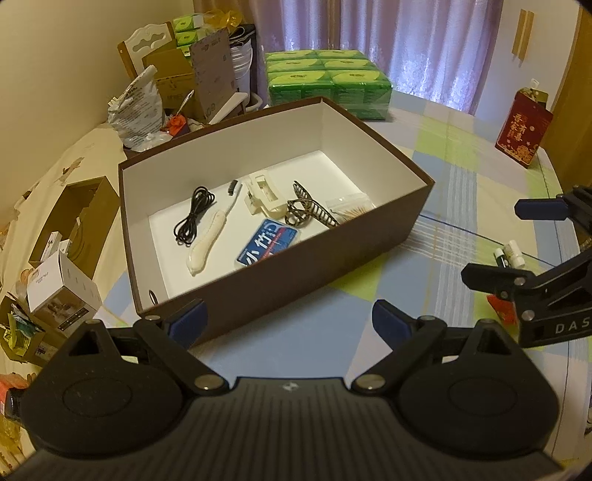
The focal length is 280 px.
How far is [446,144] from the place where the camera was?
51.7 centimetres

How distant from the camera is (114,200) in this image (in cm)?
77.8

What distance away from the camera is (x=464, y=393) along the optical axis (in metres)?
0.05

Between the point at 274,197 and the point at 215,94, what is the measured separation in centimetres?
100.2

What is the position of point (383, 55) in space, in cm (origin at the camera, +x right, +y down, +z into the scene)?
(48.8, -96.0, 117.7)

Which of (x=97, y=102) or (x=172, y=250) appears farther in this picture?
(x=97, y=102)

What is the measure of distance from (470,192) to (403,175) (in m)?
0.22

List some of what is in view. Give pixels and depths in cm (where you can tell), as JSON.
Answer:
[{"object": "red carton", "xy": [524, 130]}, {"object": "crumpled bag", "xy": [139, 107], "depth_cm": 85.6}, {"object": "patterned hair clip", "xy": [307, 211], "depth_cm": 40.1}, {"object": "cream toothbrush", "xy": [211, 237], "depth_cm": 38.5}, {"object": "blue packet", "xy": [268, 242], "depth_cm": 34.3}, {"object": "brown box", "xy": [296, 281], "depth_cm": 29.7}]

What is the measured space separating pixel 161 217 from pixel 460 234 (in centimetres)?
48.3

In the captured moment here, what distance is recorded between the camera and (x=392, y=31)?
104.2cm

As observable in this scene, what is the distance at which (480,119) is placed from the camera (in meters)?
0.59

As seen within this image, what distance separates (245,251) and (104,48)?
1452mm

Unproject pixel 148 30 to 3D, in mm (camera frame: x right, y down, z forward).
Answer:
(-668, -969, 891)

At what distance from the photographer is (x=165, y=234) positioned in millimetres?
396

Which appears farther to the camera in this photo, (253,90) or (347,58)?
(253,90)

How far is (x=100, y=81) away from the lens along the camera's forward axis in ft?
3.33

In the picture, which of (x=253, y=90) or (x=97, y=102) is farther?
(x=253, y=90)

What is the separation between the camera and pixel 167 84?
930 mm
